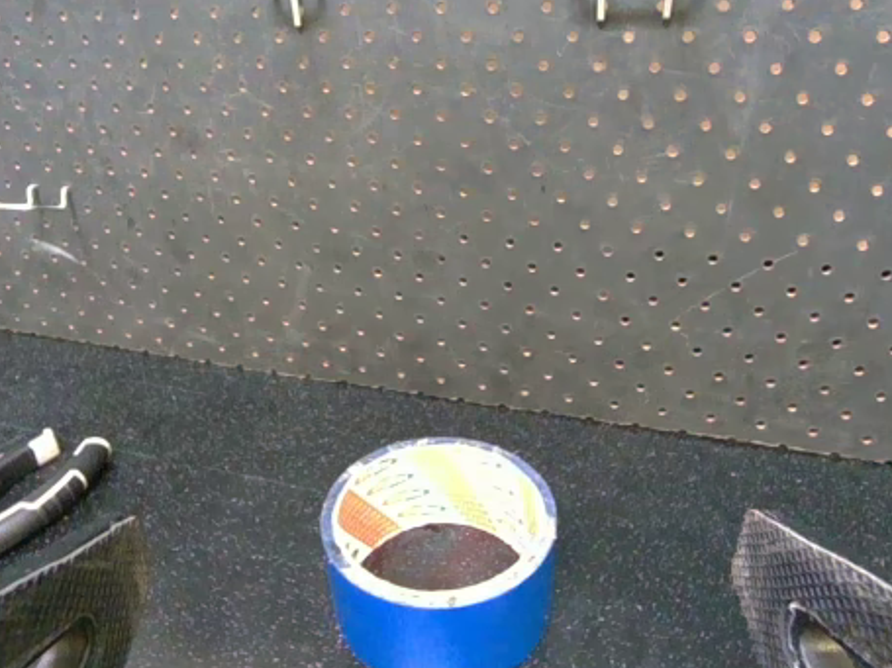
To drag the pliers @ (10, 531) toward the middle of the image, which side of it do you hold, left or right?
a. left
b. right
Answer:
b. right
If the photo were rotated 180 degrees, would the tape roll @ (444, 555) be to the left or right of the pliers @ (10, 531)?
a. left
b. right
Answer:
a. left
